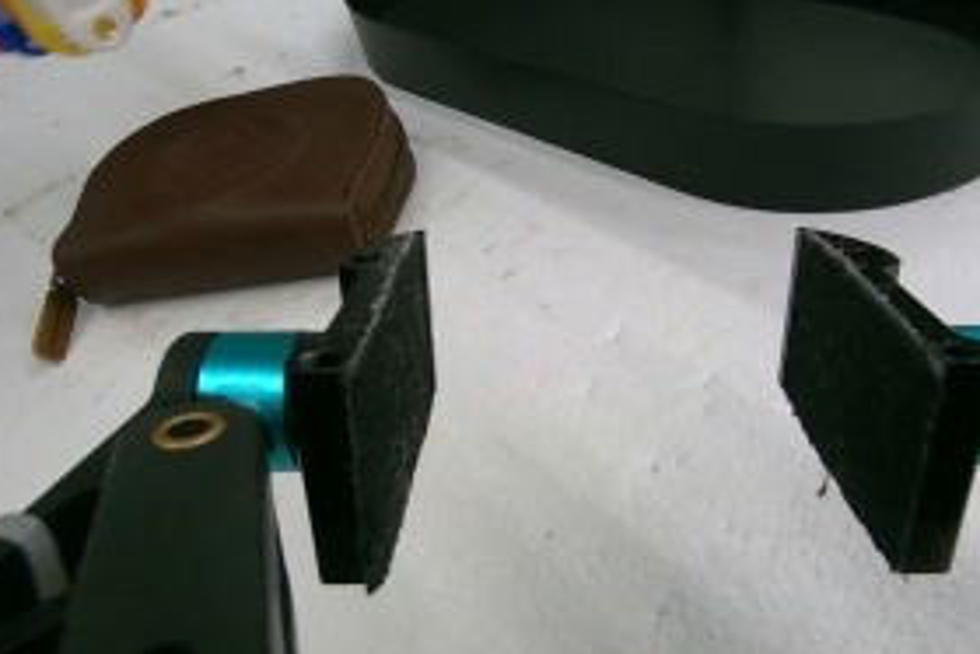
Which side edge of the image, left or right, would the pouch reach first if pushed sideways along the shortest route out?
a: left
b: right
-> a
The pouch lands on which side, left or right, if the image is flipped top-to-bottom?
a: left
b: right
-> a
